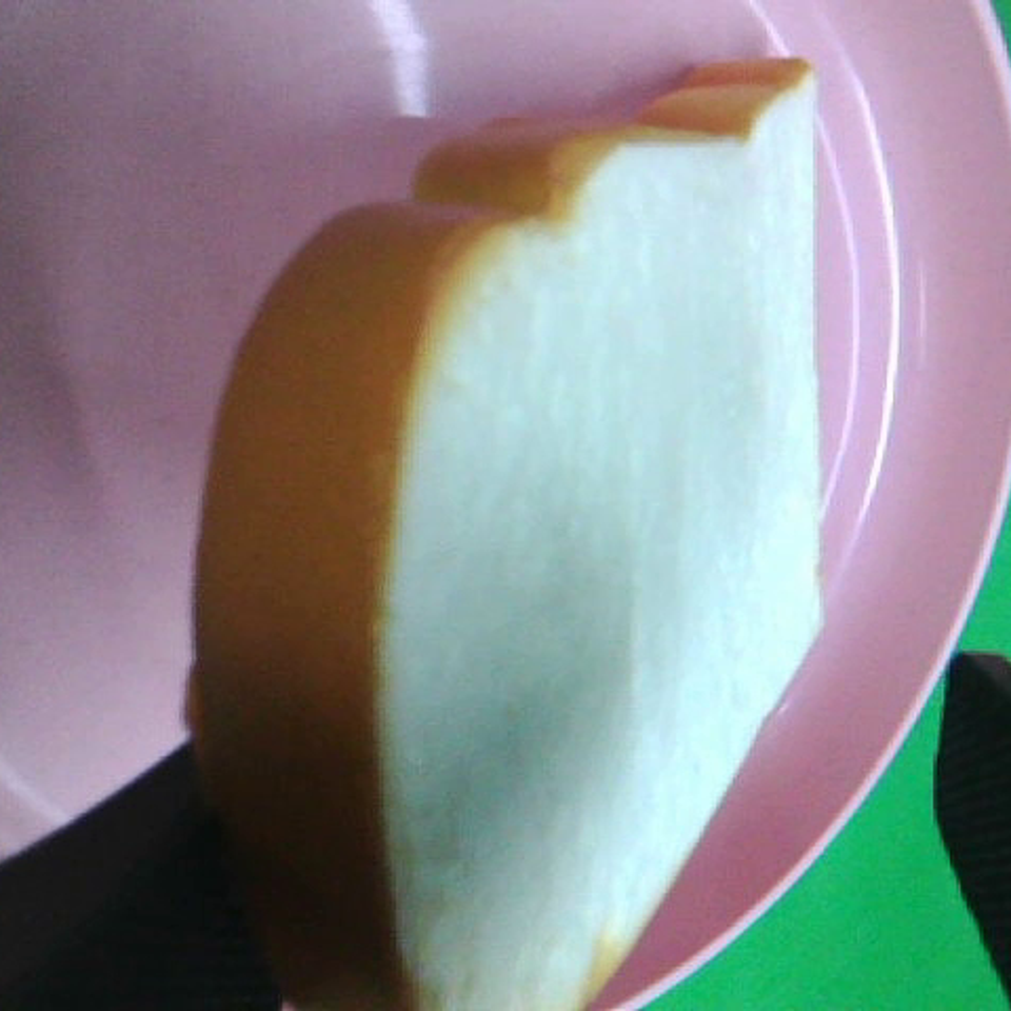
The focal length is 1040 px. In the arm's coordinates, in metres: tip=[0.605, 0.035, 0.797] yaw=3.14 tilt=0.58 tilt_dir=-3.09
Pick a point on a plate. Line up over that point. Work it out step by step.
Plate: at (163, 146)
Going straight down, the gripper lands at: (427, 550)
Error right in the picture ~ -0.032 m
Error up in the picture ~ 0.062 m
Picture right, in the arm's axes = (cos(yaw), sin(yaw)) = (cos(3.14), sin(3.14)) = (-1.000, 0.002)
Picture up, in the arm's axes = (-sin(yaw), cos(yaw)) = (-0.002, -1.000)
Move = error right * picture right + error up * picture up = -0.032 * (-1.000, 0.002) + 0.062 * (-0.002, -1.000) = (0.032, -0.062) m
Target = tip + move = (0.605, 0.035) + (0.032, -0.062) = (0.637, -0.027) m
Length of the move = sqrt(0.032**2 + (-0.062)**2) = 0.070 m
Lined up before moving (within 0.02 m)? 0.070 >= 0.02, so no
